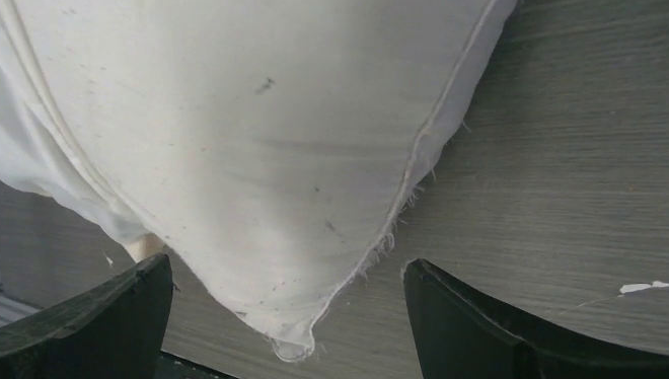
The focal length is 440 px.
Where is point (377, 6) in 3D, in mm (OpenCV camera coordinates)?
(14, -59, 147)

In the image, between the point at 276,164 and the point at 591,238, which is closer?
the point at 276,164

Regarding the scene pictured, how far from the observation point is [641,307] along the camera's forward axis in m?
0.248

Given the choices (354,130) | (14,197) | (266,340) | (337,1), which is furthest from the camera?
(14,197)

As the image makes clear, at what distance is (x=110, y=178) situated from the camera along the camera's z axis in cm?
19.4

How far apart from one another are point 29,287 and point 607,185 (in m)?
0.725

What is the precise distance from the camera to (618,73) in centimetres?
23.3

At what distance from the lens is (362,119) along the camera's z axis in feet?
0.557

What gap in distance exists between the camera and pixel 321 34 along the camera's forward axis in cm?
14.7

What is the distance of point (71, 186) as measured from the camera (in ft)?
0.677

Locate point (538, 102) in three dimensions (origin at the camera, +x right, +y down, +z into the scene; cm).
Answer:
(11.1, -4.7, 25.2)

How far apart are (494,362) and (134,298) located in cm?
8.6

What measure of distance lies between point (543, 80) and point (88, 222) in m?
0.482

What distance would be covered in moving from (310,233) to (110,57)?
0.106m

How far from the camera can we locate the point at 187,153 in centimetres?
17.3

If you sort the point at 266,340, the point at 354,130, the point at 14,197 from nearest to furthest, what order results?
the point at 354,130 < the point at 266,340 < the point at 14,197

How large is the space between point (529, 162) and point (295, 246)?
14.8 centimetres

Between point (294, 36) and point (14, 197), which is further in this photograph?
point (14, 197)

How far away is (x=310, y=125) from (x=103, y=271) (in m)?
0.446

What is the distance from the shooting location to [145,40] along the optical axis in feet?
0.485

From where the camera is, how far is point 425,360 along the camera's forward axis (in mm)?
128

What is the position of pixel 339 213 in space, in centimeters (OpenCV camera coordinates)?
(0.2, 1.1, 19.3)

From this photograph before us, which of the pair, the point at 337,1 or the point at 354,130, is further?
the point at 354,130
